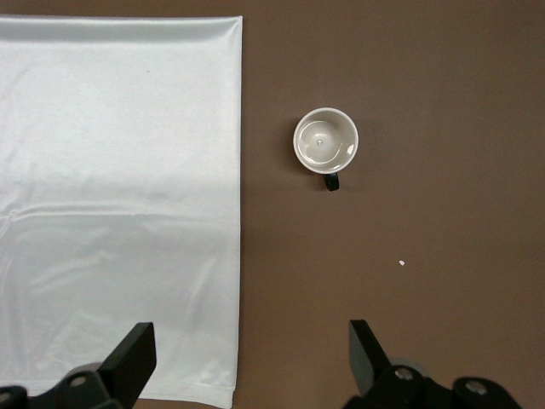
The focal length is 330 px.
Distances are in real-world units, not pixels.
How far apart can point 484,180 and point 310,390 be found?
50.4 cm

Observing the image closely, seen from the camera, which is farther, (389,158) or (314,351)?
(314,351)

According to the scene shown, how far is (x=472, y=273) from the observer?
23.20 inches

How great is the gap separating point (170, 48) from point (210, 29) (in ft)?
0.24

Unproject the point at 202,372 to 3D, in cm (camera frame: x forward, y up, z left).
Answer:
(63.1, -32.2, 14.0)

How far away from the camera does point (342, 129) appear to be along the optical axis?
543 millimetres

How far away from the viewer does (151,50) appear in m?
0.54

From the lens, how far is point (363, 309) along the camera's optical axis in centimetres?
60.7

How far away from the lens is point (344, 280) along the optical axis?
1.967 feet

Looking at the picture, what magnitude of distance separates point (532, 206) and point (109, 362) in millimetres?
680

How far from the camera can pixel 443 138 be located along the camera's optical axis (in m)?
0.55

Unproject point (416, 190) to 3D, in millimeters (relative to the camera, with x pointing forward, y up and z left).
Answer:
(569, 27, -246)

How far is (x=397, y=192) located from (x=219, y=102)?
34.1 centimetres

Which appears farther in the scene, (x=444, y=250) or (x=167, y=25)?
(x=444, y=250)

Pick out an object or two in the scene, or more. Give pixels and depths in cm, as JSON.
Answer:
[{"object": "mug", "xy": [325, 141], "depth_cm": 56.1}]

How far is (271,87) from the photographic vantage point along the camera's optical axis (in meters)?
0.55

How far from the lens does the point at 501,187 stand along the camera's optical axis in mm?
563
